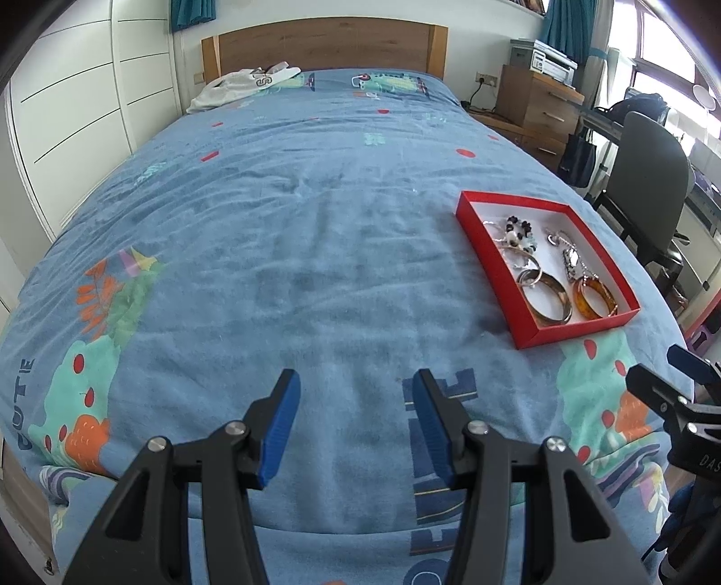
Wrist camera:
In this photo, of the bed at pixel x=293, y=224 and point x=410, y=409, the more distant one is the bed at pixel x=293, y=224.
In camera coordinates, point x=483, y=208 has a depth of 12.9 in.
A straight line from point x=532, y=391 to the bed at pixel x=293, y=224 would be 11.9 in long.
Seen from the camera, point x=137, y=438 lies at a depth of 6.0 in.
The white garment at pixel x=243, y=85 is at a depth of 39.0 in.
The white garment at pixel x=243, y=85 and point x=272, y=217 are 50.7 in apart.
